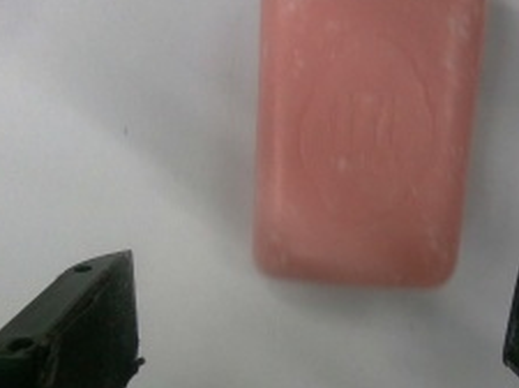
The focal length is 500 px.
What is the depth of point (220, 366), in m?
0.168
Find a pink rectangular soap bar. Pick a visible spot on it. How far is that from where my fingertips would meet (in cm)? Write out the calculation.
Where the fingertips would meet: at (311, 289), depth ≈ 11.2 cm
Pink rectangular soap bar: at (370, 128), depth ≈ 12.0 cm
Ahead = object depth − fingertip depth = 12.0 − 11.2 = 0.8 cm
Right of the fingertips ≈ 1.5 cm
Down from the fingertips ≈ -3.8 cm
Distance = √(ahead² + right² + down²) = √(0.8² + 1.5² + (-3.8)²) = 4.2 cm
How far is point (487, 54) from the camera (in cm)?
14.2
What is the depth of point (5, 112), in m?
0.152
